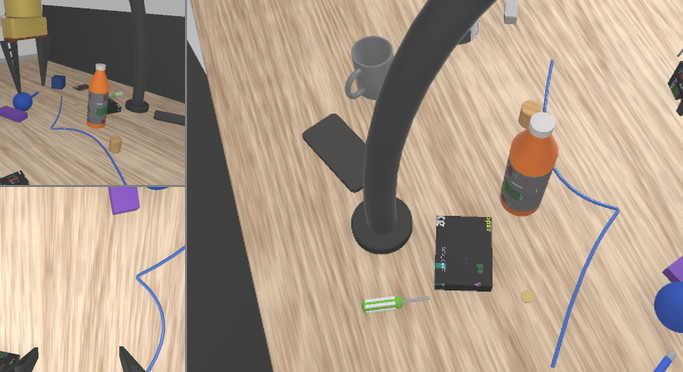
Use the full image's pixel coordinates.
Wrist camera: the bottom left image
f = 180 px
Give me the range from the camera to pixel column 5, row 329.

0.312 m

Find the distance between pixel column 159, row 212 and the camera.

0.292 m

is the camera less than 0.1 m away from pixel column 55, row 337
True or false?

false

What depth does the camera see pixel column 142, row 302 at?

0.315 m

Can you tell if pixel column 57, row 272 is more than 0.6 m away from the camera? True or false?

false

